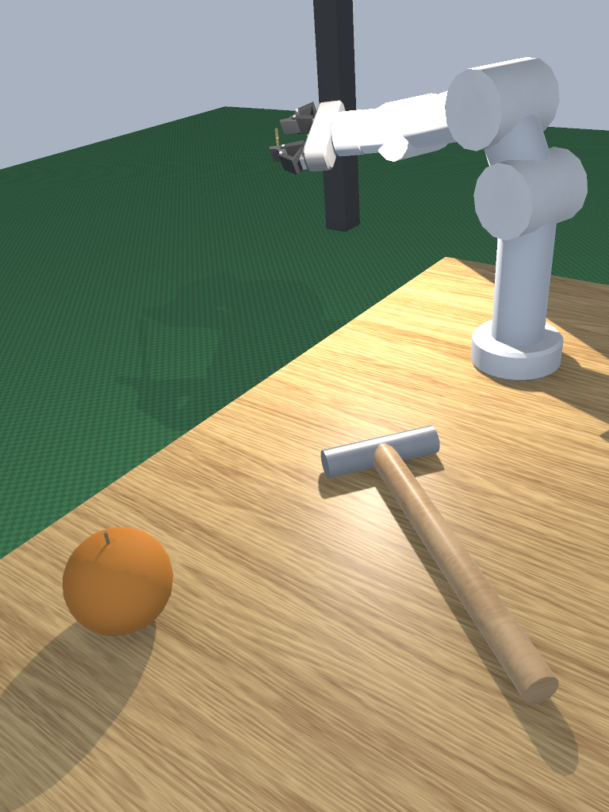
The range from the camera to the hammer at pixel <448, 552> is 0.6 m.
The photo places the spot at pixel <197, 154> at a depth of 4.7 m.
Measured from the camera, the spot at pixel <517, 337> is 0.8 m away.
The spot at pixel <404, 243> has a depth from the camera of 3.0 m.
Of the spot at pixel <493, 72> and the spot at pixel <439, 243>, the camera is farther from the spot at pixel <439, 243>.
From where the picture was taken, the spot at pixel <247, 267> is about 2.9 m away.
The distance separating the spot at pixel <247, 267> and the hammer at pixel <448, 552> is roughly 2.5 m.
